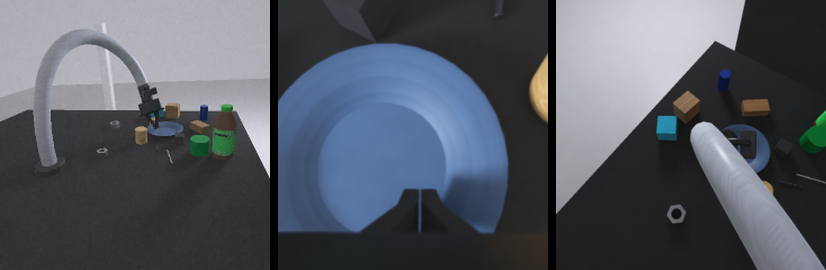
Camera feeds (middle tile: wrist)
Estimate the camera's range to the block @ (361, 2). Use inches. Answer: 5.7
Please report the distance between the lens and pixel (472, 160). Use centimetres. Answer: 13.5
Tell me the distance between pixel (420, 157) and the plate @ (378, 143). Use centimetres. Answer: 2.7
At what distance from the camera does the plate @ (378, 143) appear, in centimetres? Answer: 15.5
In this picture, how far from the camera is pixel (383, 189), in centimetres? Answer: 14.8
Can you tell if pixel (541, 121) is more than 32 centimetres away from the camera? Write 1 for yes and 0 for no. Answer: 0
